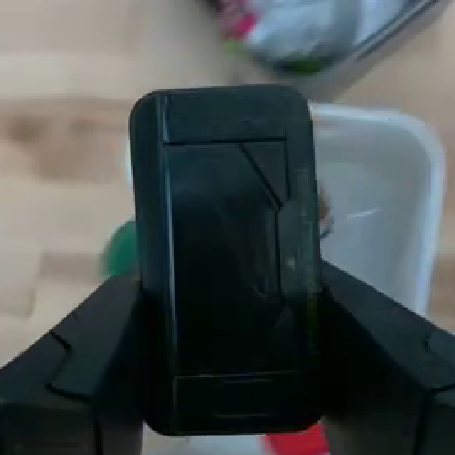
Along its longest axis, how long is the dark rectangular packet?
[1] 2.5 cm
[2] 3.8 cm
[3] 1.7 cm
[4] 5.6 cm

[4]

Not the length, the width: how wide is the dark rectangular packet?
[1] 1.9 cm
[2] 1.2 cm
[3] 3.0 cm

[3]

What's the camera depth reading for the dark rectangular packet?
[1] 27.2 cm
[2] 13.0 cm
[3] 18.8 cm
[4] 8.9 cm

[4]

